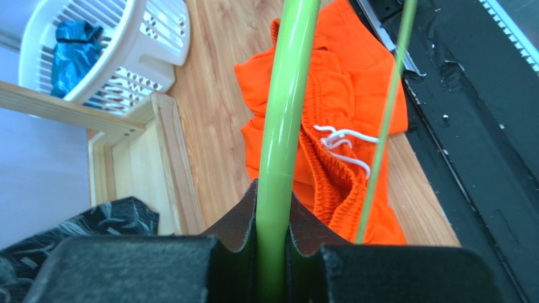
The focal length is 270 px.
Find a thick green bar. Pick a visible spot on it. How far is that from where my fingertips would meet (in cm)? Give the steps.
Where the fingertips would meet: at (272, 189), depth: about 14.9 cm
Thick green bar: at (274, 235), depth: about 9.1 cm
Forward = object depth - fingertip depth = 9.1 - 14.9 = -5.8 cm
Right of the fingertips: about 0.1 cm
Down from the fingertips: about 0.8 cm
Total distance = sqrt(forward^2 + right^2 + down^2) = sqrt((-5.8)^2 + 0.1^2 + 0.8^2) = 5.9 cm
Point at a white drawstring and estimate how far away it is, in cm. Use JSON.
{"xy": [337, 134], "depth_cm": 34.6}
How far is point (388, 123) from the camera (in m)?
0.352
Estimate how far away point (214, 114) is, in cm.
52.4
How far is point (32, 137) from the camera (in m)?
0.636
